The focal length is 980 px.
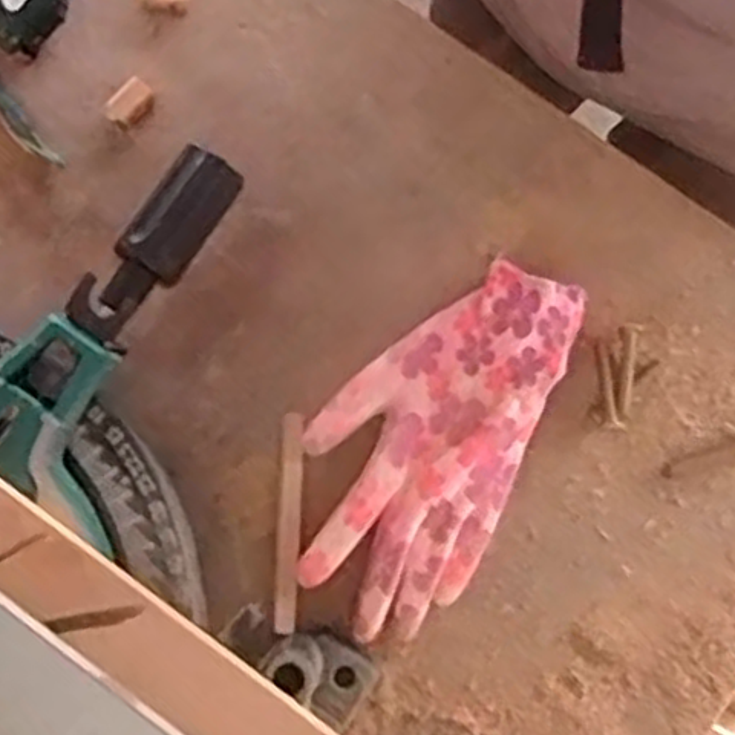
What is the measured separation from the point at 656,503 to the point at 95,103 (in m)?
0.402

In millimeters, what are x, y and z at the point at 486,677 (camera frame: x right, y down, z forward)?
(64, 166, 541)

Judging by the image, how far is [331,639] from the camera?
1.750ft

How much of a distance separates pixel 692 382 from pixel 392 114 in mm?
236

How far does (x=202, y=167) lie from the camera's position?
52.7 centimetres

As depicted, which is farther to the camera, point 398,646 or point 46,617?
point 398,646

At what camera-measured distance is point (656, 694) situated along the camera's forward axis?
0.539 m

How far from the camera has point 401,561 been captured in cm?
52.1

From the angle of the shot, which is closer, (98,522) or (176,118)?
(98,522)

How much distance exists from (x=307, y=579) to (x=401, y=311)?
16.0 cm

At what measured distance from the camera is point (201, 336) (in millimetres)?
559

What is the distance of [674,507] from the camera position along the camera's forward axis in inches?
21.79

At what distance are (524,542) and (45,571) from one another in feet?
0.830

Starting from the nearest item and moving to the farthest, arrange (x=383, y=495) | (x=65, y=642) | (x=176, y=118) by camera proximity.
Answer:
1. (x=65, y=642)
2. (x=383, y=495)
3. (x=176, y=118)

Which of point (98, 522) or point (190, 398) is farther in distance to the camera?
point (190, 398)

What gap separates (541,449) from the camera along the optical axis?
1.825ft

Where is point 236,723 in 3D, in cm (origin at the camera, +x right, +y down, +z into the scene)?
(-5.9, 15.9, 45.2)

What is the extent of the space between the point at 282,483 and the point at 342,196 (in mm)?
170

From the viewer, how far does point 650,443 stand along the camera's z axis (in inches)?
21.99

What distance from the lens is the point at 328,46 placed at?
58.9cm

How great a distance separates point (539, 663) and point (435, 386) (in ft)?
0.525

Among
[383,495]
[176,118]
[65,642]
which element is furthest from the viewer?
[176,118]

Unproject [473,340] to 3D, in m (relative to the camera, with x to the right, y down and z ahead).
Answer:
(0.059, -0.015, 0.539)
